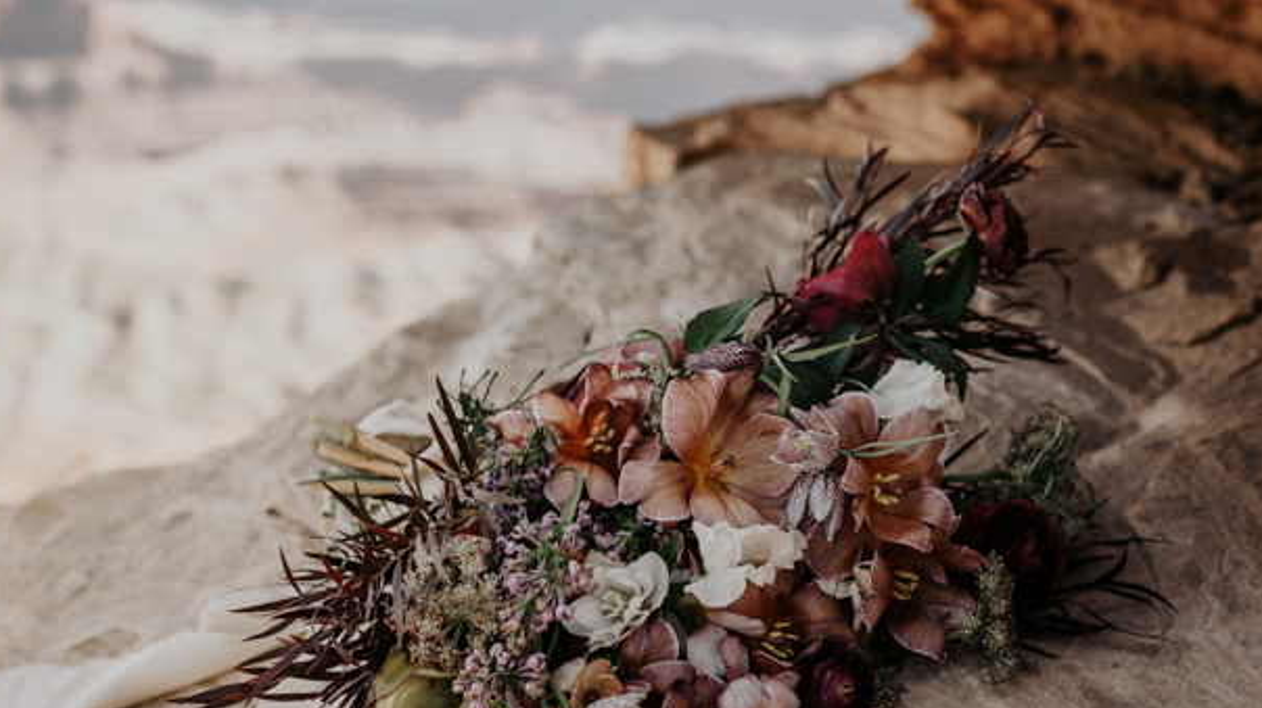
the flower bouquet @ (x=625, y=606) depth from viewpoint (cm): 61.6
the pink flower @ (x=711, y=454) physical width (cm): 7.4
